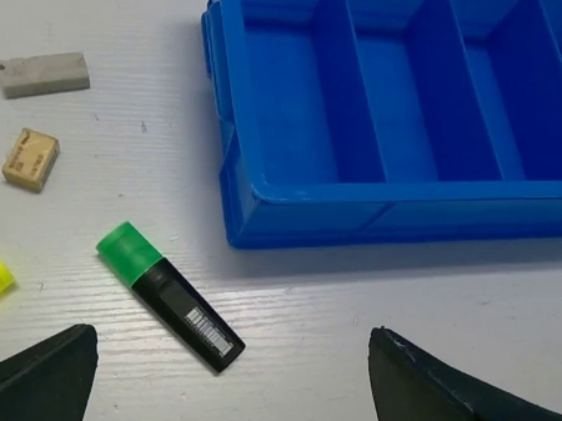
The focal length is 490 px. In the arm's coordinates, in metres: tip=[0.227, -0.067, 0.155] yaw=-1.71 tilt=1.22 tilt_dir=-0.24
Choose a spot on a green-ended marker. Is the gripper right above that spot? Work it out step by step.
Green-ended marker: at (128, 252)
Where the gripper would land: (175, 388)
Error right in the image ≈ -0.034 m
Error up in the image ≈ 0.074 m
Image right, in the arm's axes = (cos(yaw), sin(yaw)) = (cos(-1.71), sin(-1.71)) = (-0.139, -0.990)
Image up, in the arm's axes = (-sin(yaw), cos(yaw)) = (0.990, -0.139)
Move = error right * image right + error up * image up = -0.034 * (-0.139, -0.990) + 0.074 * (0.990, -0.139) = (0.078, 0.023) m
New position = tip + move = (0.227, -0.067) + (0.078, 0.023) = (0.305, -0.044) m
Length of the move = sqrt(0.078^2 + 0.023^2) = 0.081 m
Lined up (within 0.02 m)? 0.081 >= 0.02, so no
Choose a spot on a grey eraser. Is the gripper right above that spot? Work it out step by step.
Grey eraser: at (48, 74)
Where the gripper would land: (175, 388)
Error right in the image ≈ -0.094 m
Error up in the image ≈ 0.195 m
Image right, in the arm's axes = (cos(yaw), sin(yaw)) = (cos(-1.71), sin(-1.71)) = (-0.139, -0.990)
Image up, in the arm's axes = (-sin(yaw), cos(yaw)) = (0.990, -0.139)
Move = error right * image right + error up * image up = -0.094 * (-0.139, -0.990) + 0.195 * (0.990, -0.139) = (0.206, 0.066) m
New position = tip + move = (0.227, -0.067) + (0.206, 0.066) = (0.433, -0.001) m
Length of the move = sqrt(0.206^2 + 0.066^2) = 0.216 m
Lined up (within 0.02 m)? 0.216 >= 0.02, so no
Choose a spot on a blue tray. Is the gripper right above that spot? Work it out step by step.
Blue tray: at (397, 109)
Where the gripper would land: (175, 388)
Error right in the image ≈ 0.158 m
Error up in the image ≈ 0.215 m
Image right, in the arm's axes = (cos(yaw), sin(yaw)) = (cos(-1.71), sin(-1.71)) = (-0.139, -0.990)
Image up, in the arm's axes = (-sin(yaw), cos(yaw)) = (0.990, -0.139)
Move = error right * image right + error up * image up = 0.158 * (-0.139, -0.990) + 0.215 * (0.990, -0.139) = (0.191, -0.186) m
New position = tip + move = (0.227, -0.067) + (0.191, -0.186) = (0.418, -0.253) m
Length of the move = sqrt(0.191^2 + (-0.186)^2) = 0.267 m
Lined up (within 0.02 m)? 0.267 >= 0.02, so no
